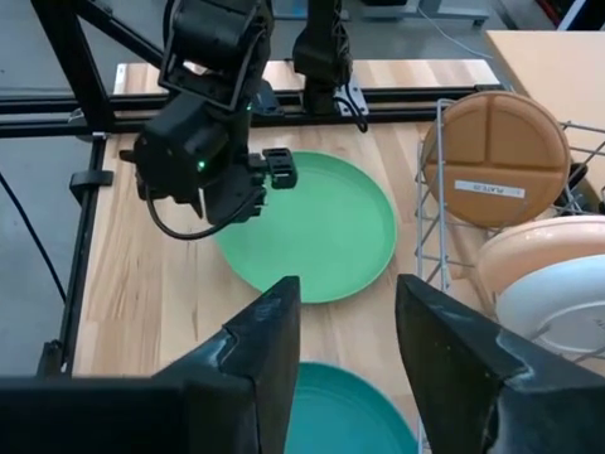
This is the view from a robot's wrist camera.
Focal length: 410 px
Question: Point to a teal-blue plate, then give the depth in inches. Answer 'N/A' if you can't see it.
Answer: (343,410), 18 inches

Question: What's the range from the camera to the spot at (316,218)? A rough figure will do.
Answer: 24 inches

Question: What is the distance between the camera and the spot at (575,61)? A rough figure will do.
Answer: 35 inches

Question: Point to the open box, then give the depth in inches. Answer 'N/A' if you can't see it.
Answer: N/A

